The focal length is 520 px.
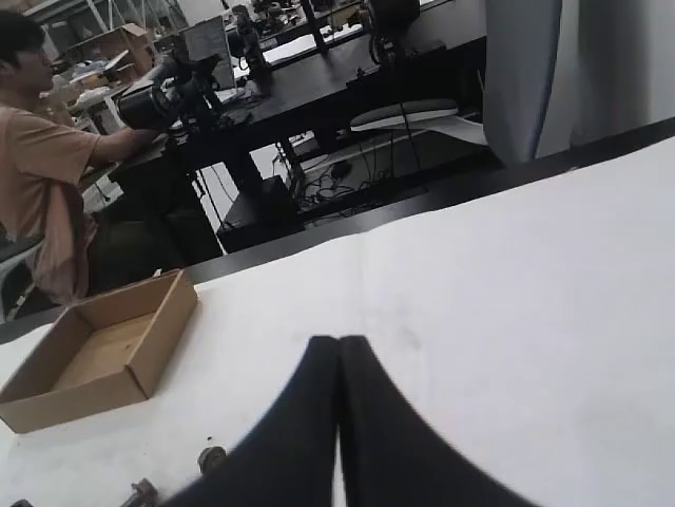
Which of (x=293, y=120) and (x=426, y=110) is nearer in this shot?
(x=426, y=110)

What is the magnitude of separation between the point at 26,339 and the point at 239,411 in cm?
41.2

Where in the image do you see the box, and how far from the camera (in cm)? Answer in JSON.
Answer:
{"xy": [75, 397], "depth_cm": 45.5}

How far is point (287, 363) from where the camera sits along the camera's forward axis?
42.8 centimetres

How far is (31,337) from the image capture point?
0.66 meters

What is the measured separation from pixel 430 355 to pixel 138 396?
0.849 feet

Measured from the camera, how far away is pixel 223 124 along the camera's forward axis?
1392mm

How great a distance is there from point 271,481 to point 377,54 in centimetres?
128.6

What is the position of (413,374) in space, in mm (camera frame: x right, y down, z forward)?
(54, 101, 365)

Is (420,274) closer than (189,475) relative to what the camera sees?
No

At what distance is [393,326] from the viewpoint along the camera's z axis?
41.8 cm

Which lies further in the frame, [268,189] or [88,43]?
[88,43]

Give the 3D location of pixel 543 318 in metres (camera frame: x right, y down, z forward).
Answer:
(0.145, 0.061, 0.365)

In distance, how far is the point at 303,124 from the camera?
1.33 m

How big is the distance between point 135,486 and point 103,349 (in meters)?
0.25

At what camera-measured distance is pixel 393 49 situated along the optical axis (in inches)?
48.84

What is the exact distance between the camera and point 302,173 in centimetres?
294.2

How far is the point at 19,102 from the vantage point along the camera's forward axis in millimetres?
1553
